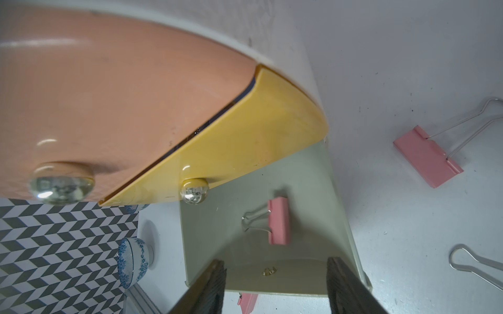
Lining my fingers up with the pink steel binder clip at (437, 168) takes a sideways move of 15.0 centimetres right.
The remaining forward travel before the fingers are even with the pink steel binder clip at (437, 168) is 7.5 centimetres.
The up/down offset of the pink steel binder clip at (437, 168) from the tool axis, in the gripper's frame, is 1.5 centimetres up.
